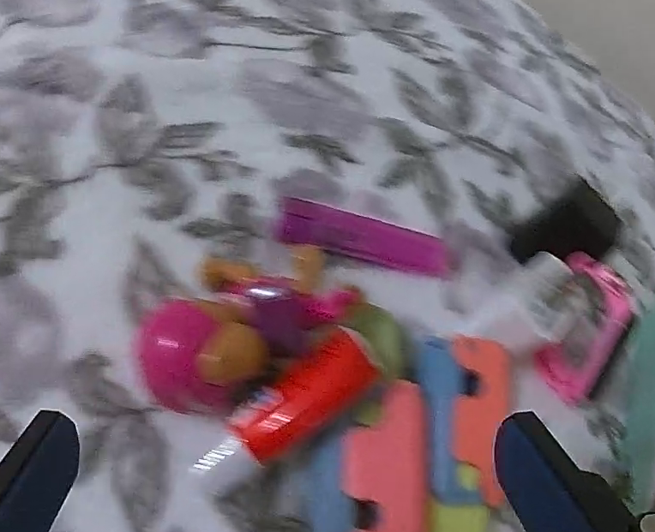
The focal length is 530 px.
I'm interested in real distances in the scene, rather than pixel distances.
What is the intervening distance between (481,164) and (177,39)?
185 millimetres

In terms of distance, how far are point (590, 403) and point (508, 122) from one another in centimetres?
18.2

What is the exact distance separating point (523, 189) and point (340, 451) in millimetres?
199

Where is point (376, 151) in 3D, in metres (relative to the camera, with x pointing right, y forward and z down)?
(0.026, 0.270, -0.060)

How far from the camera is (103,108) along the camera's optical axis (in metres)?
0.224

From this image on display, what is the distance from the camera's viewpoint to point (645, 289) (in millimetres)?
307

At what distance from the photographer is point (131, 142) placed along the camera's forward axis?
22.1cm

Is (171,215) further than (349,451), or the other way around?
(171,215)

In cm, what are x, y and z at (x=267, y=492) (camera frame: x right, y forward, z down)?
(-2.1, 18.0, 8.3)

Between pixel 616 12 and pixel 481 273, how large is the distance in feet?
1.124

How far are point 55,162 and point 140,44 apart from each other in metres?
0.088

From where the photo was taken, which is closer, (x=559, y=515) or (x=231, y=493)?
(x=559, y=515)

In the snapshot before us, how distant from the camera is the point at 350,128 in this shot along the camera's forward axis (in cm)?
27.1

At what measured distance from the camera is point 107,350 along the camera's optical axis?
0.595 feet

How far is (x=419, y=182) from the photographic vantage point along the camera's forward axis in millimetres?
272

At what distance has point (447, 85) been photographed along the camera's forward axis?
31.8 centimetres

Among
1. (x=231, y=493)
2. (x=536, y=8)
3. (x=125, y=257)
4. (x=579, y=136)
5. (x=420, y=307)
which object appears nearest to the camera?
(x=231, y=493)

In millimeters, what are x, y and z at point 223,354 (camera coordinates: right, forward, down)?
(-32, 161, 28)

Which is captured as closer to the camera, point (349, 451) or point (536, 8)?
point (349, 451)

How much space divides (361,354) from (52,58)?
0.682 ft

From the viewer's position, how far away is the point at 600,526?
70 millimetres

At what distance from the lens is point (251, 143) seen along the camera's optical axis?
245 millimetres

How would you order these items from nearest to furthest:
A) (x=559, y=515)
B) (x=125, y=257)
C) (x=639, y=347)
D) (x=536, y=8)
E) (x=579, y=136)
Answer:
(x=559, y=515), (x=125, y=257), (x=639, y=347), (x=579, y=136), (x=536, y=8)
